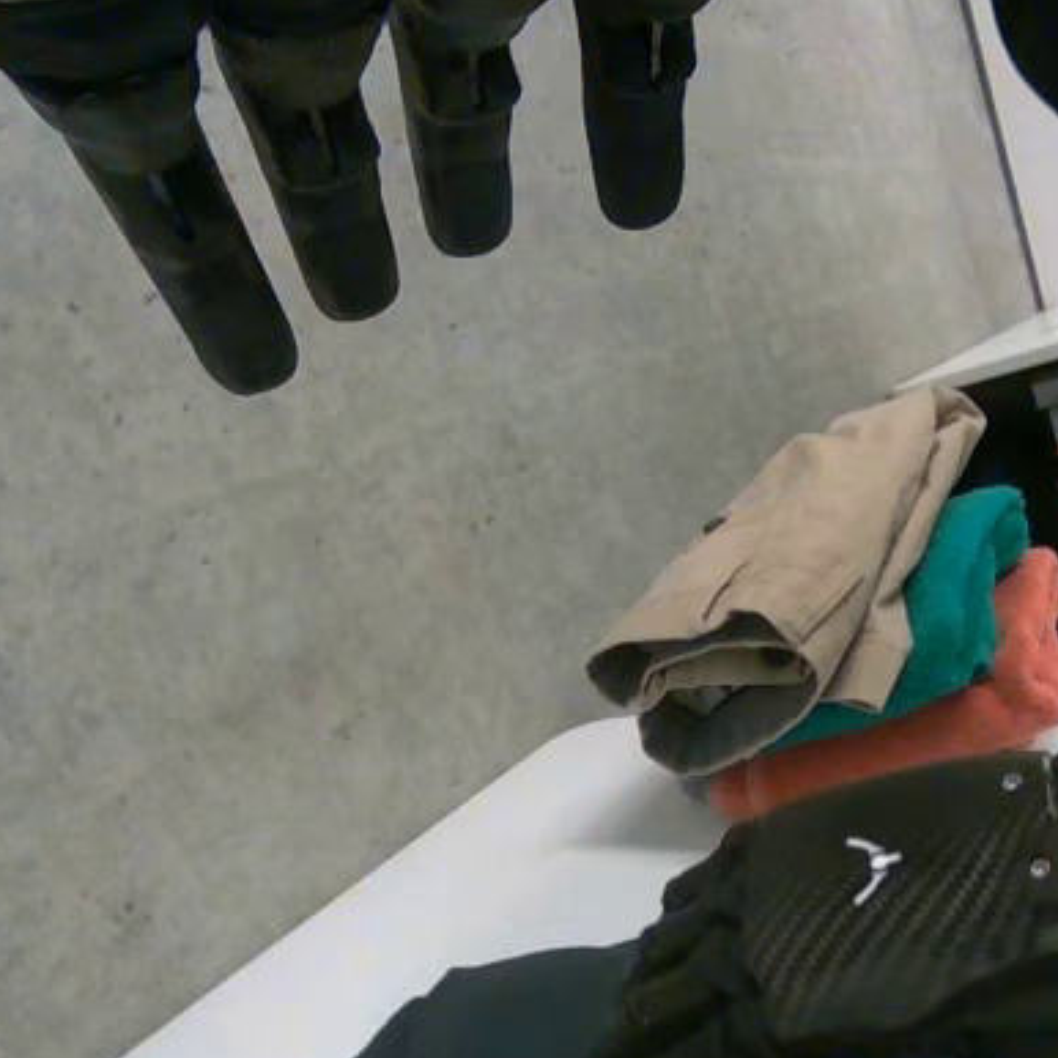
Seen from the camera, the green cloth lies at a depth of 583 mm.
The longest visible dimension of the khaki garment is 281 mm.
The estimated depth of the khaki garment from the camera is 519 mm.
